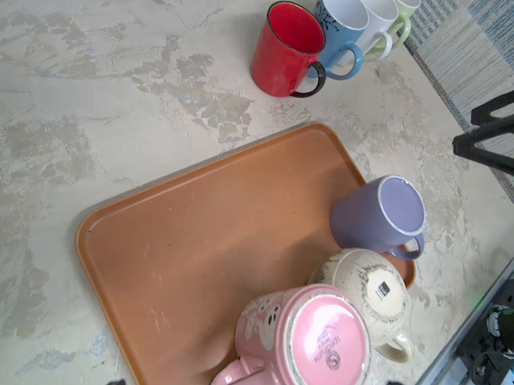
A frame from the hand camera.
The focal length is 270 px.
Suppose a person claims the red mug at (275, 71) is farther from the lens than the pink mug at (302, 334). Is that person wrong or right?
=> right
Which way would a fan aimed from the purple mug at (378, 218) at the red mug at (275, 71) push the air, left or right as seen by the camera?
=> left
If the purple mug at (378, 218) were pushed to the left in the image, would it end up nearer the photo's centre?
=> yes
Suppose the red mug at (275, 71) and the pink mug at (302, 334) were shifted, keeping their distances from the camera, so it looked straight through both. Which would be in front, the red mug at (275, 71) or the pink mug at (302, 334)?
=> the pink mug
